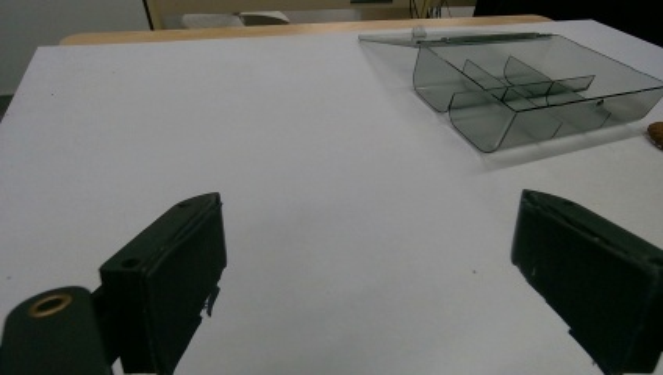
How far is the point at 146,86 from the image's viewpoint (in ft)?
0.97

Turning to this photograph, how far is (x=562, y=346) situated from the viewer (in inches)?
6.29

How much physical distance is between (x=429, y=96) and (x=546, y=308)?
0.21 metres

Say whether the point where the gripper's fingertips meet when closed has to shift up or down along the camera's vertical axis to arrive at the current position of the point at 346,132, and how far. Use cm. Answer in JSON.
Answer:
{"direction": "up", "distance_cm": 5.2}

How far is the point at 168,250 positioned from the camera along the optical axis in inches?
2.61

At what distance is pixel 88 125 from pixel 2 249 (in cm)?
11.1

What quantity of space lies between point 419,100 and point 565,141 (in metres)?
0.13

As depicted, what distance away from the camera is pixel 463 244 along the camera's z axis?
0.656ft

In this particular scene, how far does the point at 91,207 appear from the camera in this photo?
0.643 ft

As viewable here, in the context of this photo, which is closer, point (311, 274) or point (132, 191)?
point (311, 274)

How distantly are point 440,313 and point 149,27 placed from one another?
4.657 ft

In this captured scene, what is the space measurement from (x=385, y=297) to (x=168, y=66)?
0.977ft

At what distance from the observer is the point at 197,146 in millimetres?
245

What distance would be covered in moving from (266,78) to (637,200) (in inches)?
12.43

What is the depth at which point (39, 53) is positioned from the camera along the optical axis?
32.2 centimetres

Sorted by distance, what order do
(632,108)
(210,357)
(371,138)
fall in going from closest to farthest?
(210,357), (371,138), (632,108)

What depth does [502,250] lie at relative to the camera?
0.651 ft

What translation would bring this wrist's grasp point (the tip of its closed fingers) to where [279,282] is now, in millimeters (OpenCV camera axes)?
(-36, 40, 58)

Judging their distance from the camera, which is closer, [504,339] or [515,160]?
[504,339]

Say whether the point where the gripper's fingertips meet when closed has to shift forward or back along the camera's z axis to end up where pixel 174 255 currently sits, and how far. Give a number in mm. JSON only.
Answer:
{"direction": "back", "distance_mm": 45}

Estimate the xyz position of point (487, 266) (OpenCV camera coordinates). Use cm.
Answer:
(8.7, 4.4, 19.0)

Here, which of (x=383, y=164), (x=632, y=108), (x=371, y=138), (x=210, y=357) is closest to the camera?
(x=210, y=357)

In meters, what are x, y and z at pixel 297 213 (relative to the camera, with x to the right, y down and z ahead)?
(-0.021, 0.015, 0.206)

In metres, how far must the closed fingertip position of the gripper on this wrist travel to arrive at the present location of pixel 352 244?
0.08

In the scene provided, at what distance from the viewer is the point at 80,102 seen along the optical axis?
27.1cm

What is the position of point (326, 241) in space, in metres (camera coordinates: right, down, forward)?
(-0.003, 0.030, 0.193)

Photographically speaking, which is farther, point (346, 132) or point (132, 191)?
point (346, 132)
